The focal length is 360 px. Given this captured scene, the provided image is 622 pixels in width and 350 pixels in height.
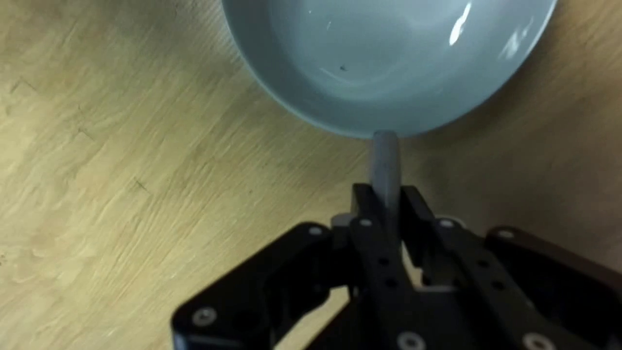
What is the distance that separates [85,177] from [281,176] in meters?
0.18

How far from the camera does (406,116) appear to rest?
23.9cm

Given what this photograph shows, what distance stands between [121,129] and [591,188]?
0.39 metres

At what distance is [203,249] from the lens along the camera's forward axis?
1.145ft

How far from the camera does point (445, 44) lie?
0.25m

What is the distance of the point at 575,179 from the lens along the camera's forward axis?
0.931ft

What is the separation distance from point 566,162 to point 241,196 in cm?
26.8

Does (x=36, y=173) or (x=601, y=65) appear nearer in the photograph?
(x=601, y=65)

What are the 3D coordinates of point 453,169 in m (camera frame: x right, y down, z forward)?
(0.115, -0.006, 0.291)

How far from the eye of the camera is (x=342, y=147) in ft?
0.97

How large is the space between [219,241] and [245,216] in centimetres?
4.0

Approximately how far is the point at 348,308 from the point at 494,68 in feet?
0.63

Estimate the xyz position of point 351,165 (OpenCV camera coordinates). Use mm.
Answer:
(32, -10, 301)

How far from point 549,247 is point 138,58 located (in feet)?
0.98

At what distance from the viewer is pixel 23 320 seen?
16.24 inches

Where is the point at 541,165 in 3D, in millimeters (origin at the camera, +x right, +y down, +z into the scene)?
(181, -9, 282)

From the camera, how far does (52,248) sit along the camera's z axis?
367 mm

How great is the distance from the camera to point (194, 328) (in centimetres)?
8.0

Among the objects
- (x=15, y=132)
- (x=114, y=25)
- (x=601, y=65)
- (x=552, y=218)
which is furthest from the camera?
(x=15, y=132)

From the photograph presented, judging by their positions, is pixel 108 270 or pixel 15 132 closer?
pixel 15 132

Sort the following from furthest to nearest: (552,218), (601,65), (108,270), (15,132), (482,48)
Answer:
1. (108,270)
2. (15,132)
3. (552,218)
4. (601,65)
5. (482,48)

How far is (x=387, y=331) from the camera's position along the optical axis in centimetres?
7.1
